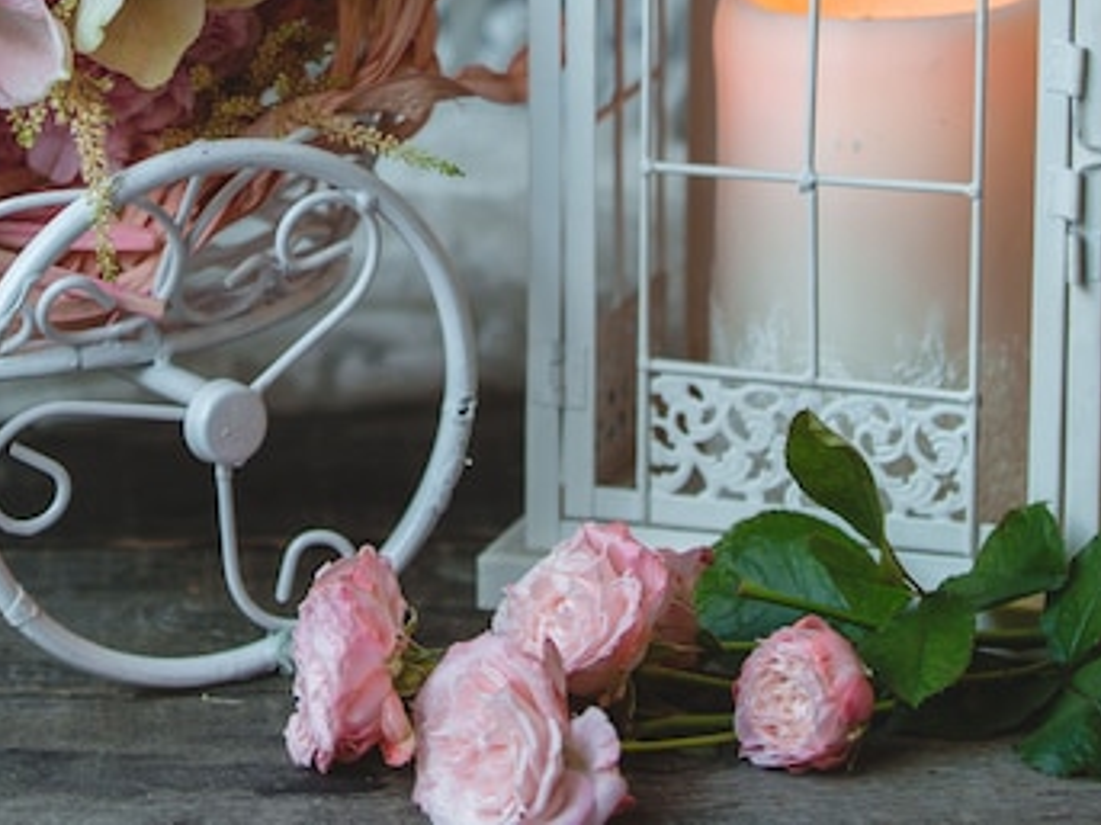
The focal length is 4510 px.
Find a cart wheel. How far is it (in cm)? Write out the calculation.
Position in the image: (203, 390)
Opposite edges: (17, 627), (370, 171)
Size in the image = √((370 - 17)² + (627 - 171)²) = 577 px
Actual size ≈ 13.0 cm
Distance = focal length · actual size / size in the image = 4510 · 13.0 / 577 = 101.6 cm
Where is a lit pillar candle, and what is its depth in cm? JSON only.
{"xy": [861, 162], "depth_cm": 104.6}
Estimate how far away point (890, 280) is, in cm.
104.8
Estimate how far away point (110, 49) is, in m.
0.983
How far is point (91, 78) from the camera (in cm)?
98.8
